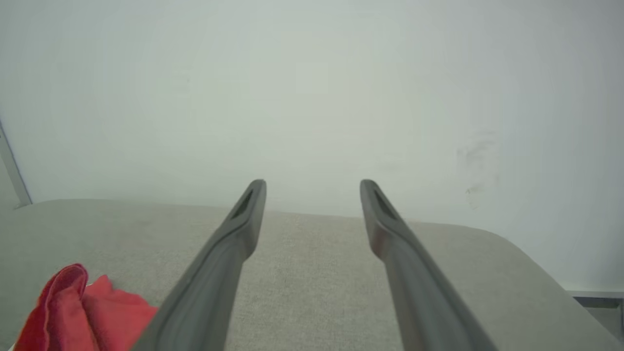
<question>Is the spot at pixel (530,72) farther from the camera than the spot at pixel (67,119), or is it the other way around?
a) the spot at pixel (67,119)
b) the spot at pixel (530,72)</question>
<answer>a</answer>
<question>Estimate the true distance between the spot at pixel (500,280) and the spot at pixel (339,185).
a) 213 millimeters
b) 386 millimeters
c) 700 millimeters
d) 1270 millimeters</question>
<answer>b</answer>
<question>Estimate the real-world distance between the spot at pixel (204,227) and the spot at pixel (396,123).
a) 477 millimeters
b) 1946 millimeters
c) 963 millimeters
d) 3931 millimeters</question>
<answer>a</answer>
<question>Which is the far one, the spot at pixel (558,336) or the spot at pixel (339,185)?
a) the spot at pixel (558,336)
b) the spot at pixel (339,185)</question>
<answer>b</answer>
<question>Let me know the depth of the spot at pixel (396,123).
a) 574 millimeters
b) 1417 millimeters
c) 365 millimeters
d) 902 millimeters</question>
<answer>a</answer>
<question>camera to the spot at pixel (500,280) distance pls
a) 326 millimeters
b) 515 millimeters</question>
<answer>a</answer>
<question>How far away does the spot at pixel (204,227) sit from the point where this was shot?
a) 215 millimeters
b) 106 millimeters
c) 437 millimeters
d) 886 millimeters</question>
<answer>c</answer>
